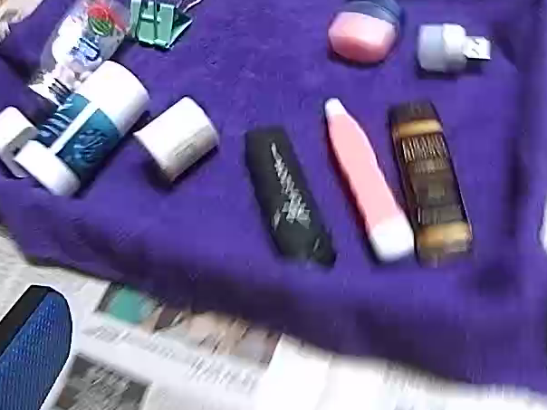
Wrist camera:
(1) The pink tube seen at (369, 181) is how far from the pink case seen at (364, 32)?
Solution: 9.1 centimetres
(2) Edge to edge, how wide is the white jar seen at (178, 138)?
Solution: 3.4 centimetres
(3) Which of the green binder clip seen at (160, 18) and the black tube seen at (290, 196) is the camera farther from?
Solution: The green binder clip
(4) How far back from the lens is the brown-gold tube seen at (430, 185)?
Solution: 22.9 centimetres
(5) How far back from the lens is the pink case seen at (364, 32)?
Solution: 28.9 centimetres
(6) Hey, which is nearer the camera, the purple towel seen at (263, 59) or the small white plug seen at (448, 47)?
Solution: The small white plug
